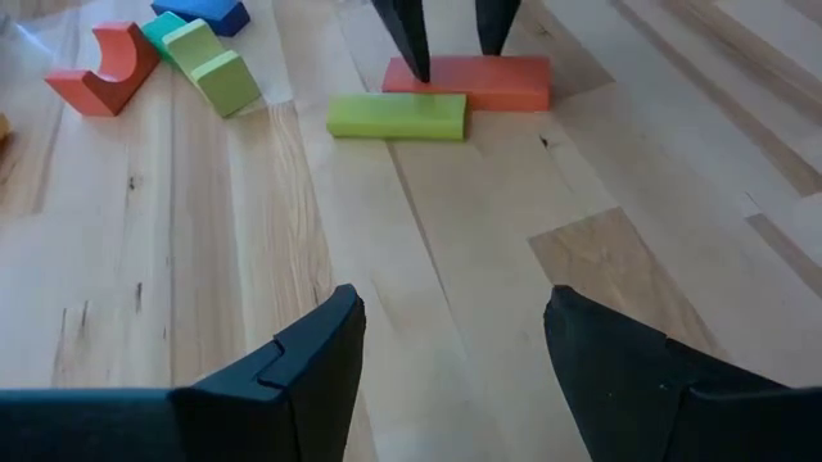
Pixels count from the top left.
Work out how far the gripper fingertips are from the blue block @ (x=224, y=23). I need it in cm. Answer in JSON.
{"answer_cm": 28.9}
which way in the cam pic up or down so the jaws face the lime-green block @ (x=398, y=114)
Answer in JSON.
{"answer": "up"}
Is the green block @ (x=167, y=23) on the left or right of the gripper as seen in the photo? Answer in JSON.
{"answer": "left"}
